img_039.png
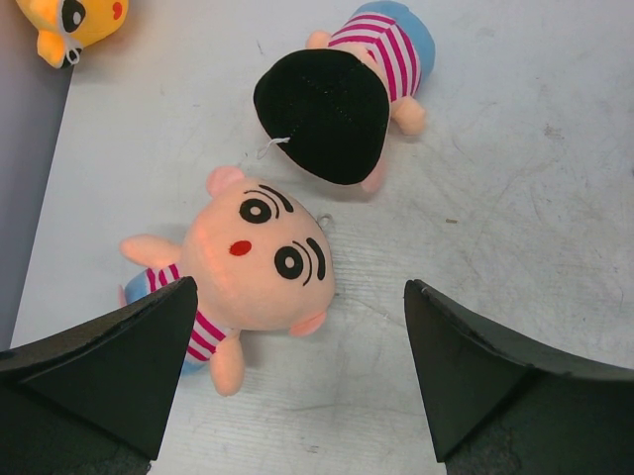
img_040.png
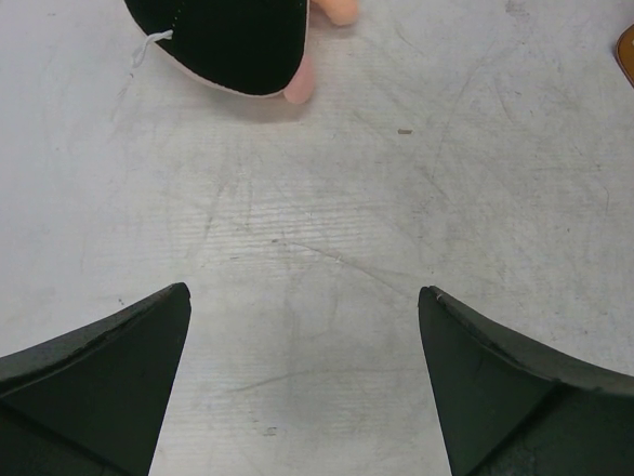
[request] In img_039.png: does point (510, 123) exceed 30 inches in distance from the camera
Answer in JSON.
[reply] {"value": false}
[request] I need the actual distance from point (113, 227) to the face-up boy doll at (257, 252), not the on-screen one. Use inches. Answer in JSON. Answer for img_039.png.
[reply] {"value_in": 7.6}
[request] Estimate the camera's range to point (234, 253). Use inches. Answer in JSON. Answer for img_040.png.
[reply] {"value_in": 11.7}
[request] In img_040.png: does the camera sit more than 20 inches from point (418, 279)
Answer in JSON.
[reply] {"value": false}
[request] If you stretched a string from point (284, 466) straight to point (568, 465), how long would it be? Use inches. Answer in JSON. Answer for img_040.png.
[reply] {"value_in": 10.3}
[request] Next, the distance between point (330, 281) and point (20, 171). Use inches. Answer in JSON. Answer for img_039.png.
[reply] {"value_in": 12.7}
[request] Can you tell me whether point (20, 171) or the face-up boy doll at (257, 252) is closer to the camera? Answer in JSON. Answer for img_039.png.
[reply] {"value": "face-up boy doll at (257, 252)"}
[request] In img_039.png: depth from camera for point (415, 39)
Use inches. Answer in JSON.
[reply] {"value_in": 12.3}
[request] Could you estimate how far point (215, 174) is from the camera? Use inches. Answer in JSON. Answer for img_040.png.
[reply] {"value_in": 11.9}
